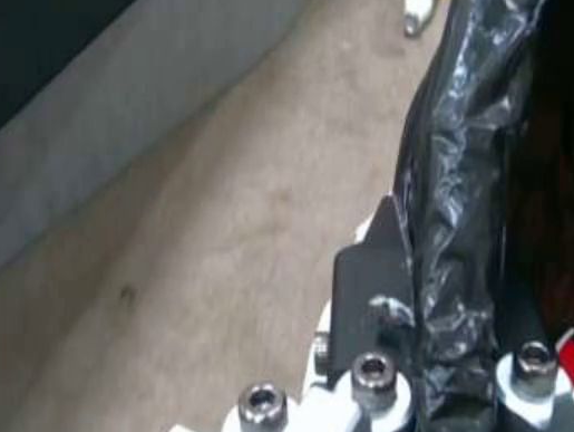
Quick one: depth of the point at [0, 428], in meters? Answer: 0.56 m
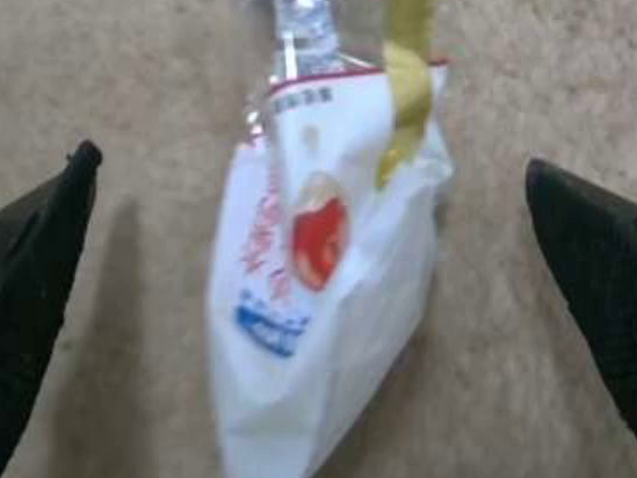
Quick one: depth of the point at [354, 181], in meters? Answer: 0.11 m
